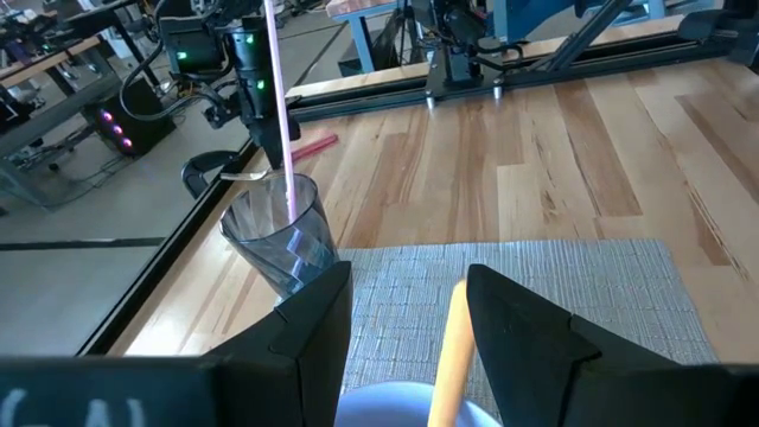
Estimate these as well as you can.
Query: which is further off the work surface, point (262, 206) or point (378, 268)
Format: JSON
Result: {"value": "point (262, 206)"}
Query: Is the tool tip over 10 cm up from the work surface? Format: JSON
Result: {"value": true}
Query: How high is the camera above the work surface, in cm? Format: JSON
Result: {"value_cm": 32}
